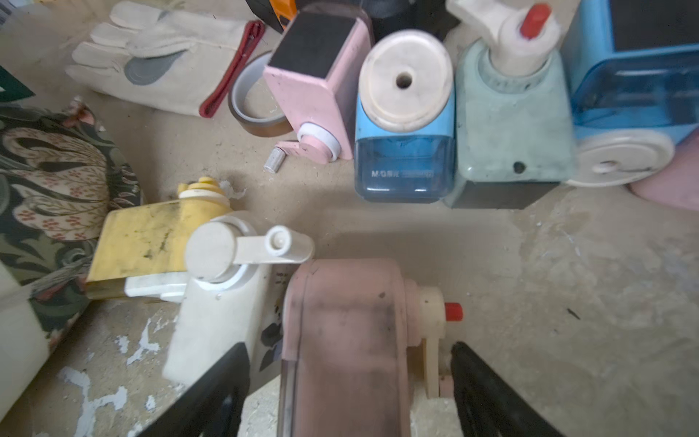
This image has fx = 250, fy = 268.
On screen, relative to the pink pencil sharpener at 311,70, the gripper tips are lower.
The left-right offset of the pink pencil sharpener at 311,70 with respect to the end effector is 0.022m to the left.
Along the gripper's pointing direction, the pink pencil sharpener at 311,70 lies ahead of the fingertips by 0.099m.
